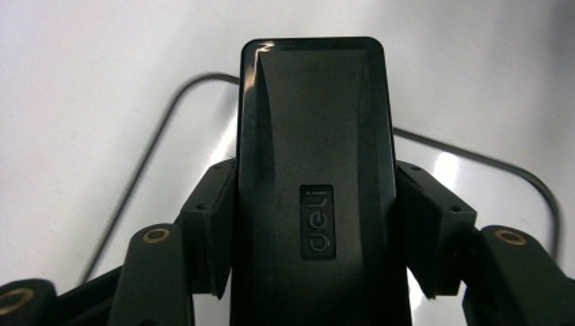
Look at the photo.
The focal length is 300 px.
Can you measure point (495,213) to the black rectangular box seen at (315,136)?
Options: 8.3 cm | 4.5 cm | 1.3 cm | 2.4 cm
8.3 cm

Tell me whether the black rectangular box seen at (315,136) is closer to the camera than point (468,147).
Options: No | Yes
Yes

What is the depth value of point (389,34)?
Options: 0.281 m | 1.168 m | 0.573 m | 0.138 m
0.138 m

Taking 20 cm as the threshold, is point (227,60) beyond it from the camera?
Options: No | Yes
No

